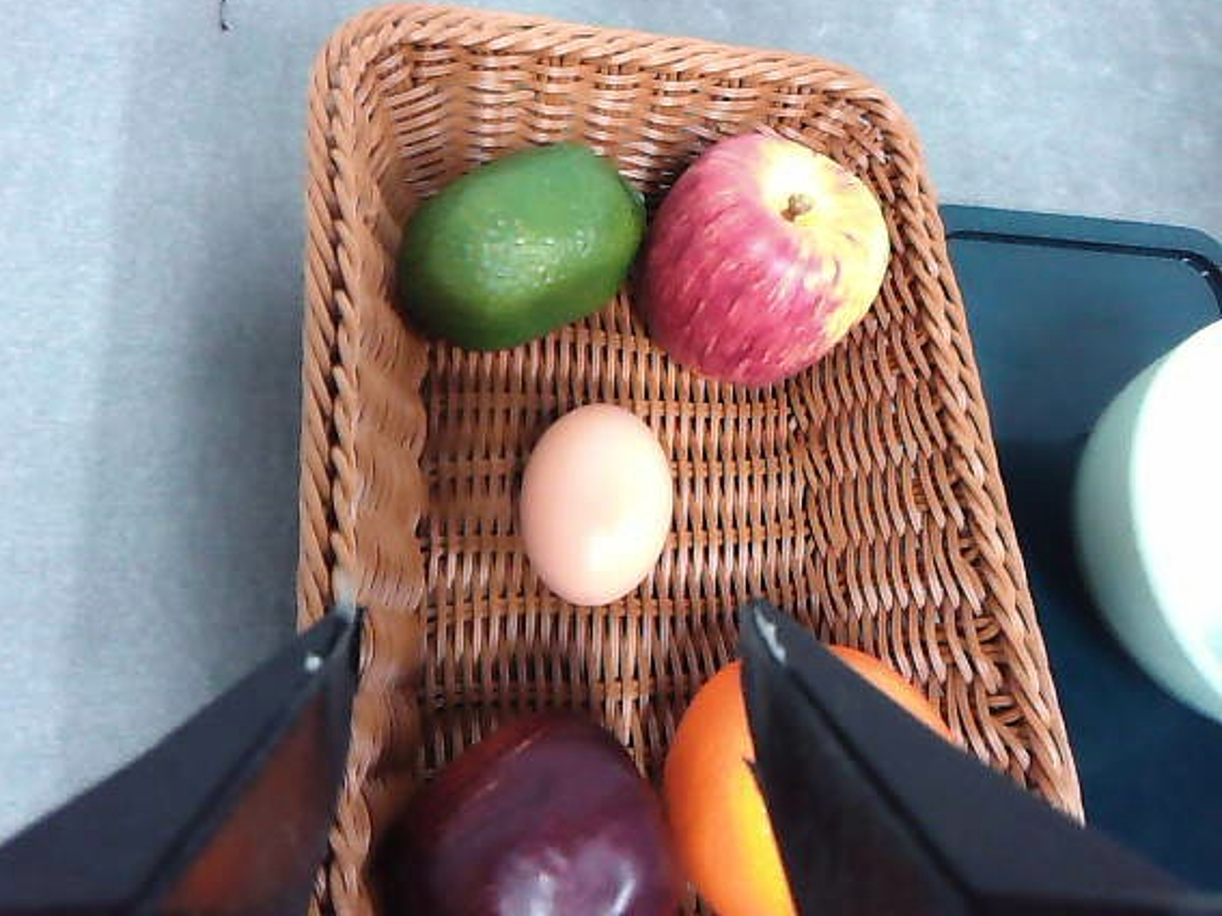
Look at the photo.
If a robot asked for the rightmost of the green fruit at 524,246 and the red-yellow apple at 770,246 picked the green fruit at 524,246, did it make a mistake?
Yes.

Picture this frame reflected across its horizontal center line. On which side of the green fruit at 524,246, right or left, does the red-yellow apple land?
Right.

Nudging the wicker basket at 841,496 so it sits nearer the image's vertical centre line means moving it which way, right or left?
Left.

